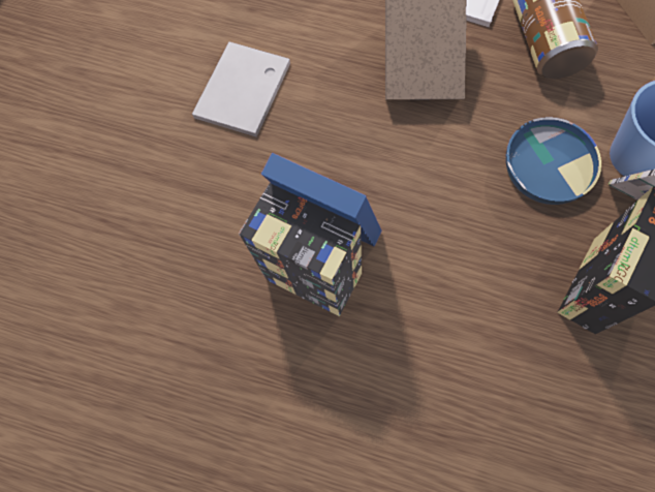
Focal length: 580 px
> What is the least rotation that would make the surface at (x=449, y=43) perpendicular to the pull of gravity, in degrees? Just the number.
32
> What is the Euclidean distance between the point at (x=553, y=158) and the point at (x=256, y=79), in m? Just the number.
0.340
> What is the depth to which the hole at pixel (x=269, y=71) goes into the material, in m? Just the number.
0.003
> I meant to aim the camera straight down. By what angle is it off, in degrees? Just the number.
19
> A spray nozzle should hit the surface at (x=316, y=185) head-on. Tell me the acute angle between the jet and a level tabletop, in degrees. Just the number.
77
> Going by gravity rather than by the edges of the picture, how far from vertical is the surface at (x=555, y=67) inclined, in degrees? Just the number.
0
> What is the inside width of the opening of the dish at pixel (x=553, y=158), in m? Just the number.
0.094
